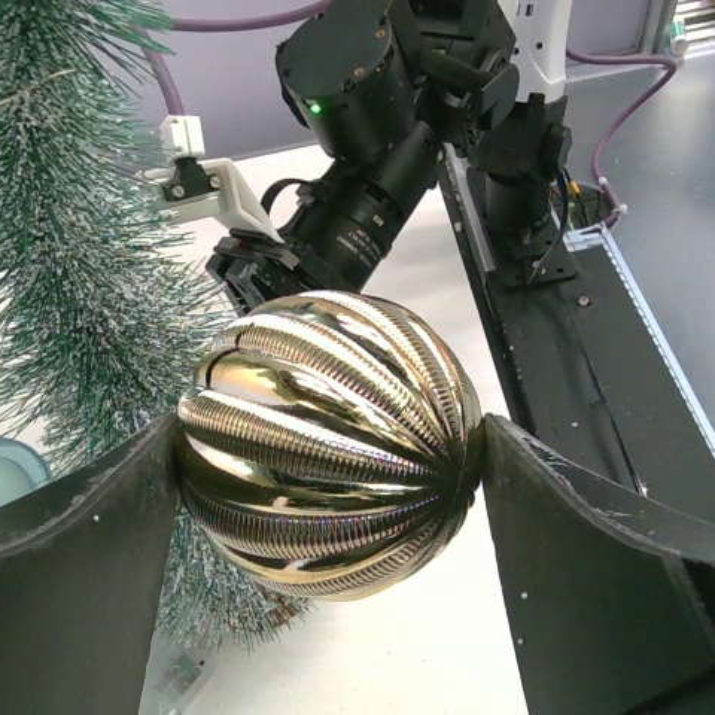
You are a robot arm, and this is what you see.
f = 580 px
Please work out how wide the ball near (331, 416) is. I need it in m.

I'd put it at 0.065 m.

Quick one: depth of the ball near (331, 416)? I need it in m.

It's 0.120 m away.

